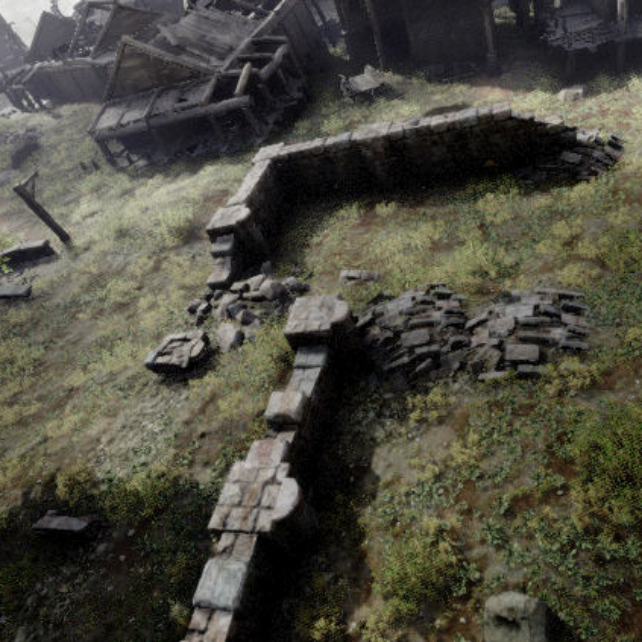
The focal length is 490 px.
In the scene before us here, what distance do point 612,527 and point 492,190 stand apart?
12.9 meters

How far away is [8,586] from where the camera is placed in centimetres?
1202

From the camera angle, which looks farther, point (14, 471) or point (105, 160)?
point (105, 160)

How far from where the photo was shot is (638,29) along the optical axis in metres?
20.3

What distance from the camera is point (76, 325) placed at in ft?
63.3

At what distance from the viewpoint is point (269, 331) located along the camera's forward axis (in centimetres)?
1557

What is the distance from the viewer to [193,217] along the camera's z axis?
22746 mm

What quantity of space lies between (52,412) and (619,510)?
15.1 metres

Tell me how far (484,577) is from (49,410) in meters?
13.5

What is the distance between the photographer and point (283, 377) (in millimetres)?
14019

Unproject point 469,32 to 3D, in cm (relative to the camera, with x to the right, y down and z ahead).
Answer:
(950, -1850, 2816)

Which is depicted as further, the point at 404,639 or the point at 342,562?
the point at 342,562

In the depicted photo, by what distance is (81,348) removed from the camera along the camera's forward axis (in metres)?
17.9

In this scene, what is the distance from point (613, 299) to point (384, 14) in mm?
28419

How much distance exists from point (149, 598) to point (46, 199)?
2812 cm

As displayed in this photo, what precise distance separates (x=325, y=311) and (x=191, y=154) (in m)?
21.4

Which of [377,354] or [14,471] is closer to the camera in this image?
[377,354]

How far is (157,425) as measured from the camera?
1414cm

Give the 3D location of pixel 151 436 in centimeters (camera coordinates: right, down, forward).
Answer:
(-434, 289, 1389)

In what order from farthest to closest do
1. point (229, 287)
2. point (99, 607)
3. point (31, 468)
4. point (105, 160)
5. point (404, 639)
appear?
point (105, 160) → point (229, 287) → point (31, 468) → point (99, 607) → point (404, 639)

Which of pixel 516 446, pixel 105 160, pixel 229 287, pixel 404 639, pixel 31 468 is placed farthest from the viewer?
pixel 105 160

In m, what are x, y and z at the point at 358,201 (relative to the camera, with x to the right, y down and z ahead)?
(1.66, -5.14, 20.01)

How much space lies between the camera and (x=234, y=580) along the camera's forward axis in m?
8.84
